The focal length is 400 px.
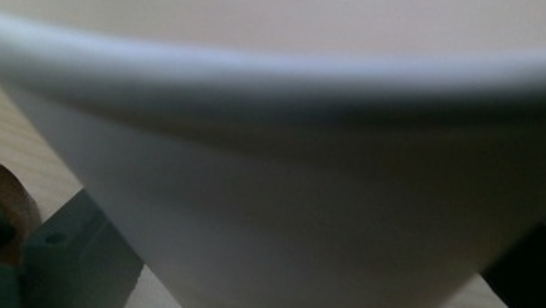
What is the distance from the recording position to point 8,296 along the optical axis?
5.4cm

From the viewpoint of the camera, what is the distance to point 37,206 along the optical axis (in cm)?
14.9

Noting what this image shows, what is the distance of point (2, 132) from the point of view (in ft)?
0.586

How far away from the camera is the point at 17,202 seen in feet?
0.429

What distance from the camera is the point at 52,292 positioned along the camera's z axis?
60mm

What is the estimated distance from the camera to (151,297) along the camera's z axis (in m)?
0.120

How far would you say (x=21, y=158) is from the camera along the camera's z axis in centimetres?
16.7

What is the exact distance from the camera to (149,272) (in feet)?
0.417

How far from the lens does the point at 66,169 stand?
0.531ft
